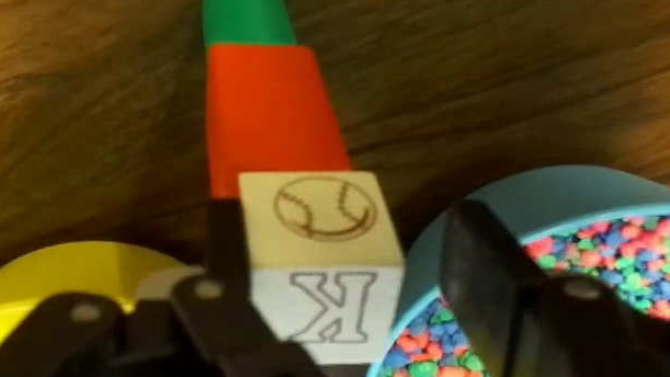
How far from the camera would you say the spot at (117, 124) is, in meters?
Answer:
0.299 m
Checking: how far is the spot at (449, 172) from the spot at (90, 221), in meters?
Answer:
0.149 m
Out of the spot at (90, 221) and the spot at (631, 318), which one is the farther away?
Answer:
the spot at (90, 221)
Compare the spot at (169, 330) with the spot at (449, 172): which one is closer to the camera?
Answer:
the spot at (169, 330)
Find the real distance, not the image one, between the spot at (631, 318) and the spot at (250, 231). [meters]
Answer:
0.066 m
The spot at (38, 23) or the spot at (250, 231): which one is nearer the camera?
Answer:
the spot at (250, 231)
